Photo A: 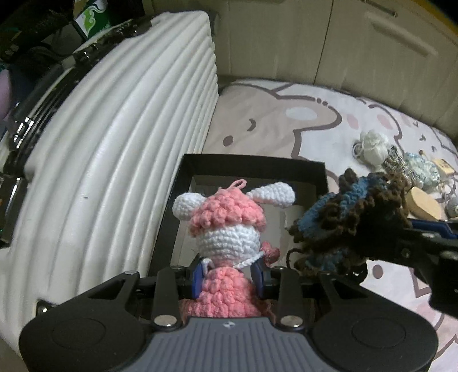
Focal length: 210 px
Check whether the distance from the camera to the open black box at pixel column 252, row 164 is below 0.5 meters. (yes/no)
Yes.
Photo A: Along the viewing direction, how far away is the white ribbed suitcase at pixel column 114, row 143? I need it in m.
About 0.134 meters from the camera.
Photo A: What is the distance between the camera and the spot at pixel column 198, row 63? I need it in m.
Its depth is about 0.252 meters.
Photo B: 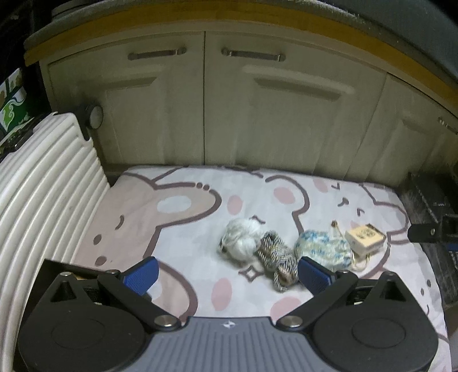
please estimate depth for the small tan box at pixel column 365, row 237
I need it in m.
The small tan box at pixel column 365, row 237 sits about 0.348 meters away.
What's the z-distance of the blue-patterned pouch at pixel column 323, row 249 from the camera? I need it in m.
0.315 meters.
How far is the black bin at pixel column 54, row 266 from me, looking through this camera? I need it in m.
It's about 0.217 meters away.
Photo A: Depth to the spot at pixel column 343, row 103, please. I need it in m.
It's about 0.387 meters away.
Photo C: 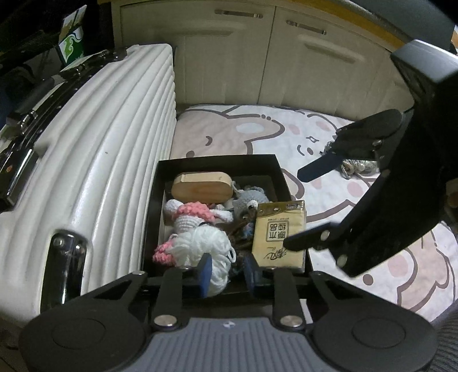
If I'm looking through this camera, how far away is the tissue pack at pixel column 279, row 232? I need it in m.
The camera is 0.213 meters from the tissue pack at pixel column 279, row 232.
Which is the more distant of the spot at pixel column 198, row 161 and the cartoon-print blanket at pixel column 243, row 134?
That's the cartoon-print blanket at pixel column 243, row 134.
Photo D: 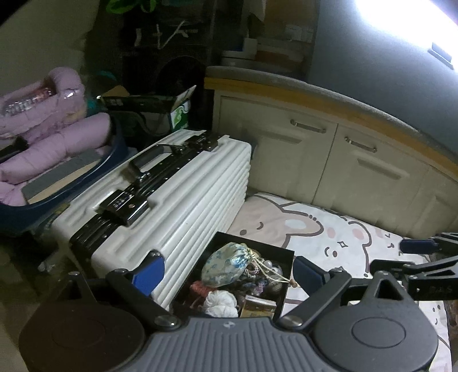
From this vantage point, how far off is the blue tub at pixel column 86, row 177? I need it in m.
That's 0.430 meters.
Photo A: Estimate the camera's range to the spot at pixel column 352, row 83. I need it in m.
Roughly 0.381 meters from the viewpoint.
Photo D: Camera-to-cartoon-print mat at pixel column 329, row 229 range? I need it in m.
Looks like 0.597 meters.
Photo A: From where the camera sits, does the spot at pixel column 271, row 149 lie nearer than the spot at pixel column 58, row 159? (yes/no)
No.
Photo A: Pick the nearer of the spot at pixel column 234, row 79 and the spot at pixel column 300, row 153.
It's the spot at pixel column 300, row 153.
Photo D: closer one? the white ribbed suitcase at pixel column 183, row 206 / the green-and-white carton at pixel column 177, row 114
Pretty sure it's the white ribbed suitcase.
